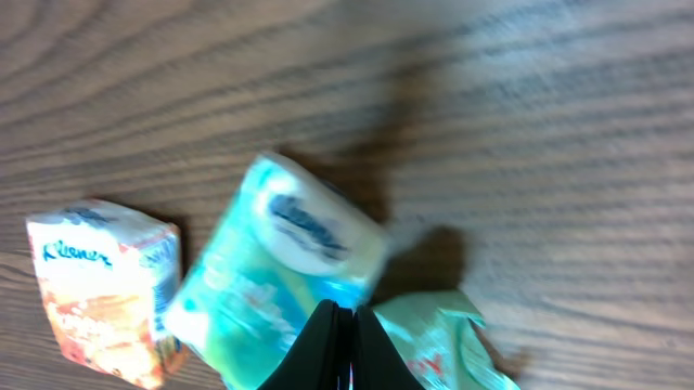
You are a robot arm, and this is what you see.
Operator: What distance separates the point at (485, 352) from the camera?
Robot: 5.5 inches.
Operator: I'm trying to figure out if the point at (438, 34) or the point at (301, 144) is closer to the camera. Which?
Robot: The point at (438, 34).
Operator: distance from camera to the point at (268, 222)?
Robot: 4.6 inches.
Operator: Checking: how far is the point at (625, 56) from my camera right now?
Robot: 4.1 inches.
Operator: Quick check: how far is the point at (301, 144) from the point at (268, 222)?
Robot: 1.4 inches.
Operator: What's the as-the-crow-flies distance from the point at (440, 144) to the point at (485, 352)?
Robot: 3.3 inches.
